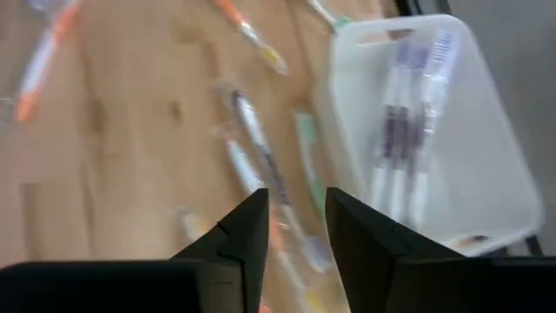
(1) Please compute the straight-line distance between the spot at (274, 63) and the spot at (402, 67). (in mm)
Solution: Roughly 123 millimeters.
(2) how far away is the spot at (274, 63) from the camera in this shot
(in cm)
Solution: 29.2 centimeters or so.
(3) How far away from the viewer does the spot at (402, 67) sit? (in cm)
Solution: It's 25.7 centimeters away.
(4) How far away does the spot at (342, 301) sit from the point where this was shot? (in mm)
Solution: About 250 millimeters.
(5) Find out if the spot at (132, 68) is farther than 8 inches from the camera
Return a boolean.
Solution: True
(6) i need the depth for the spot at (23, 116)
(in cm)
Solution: About 23.4 centimeters.
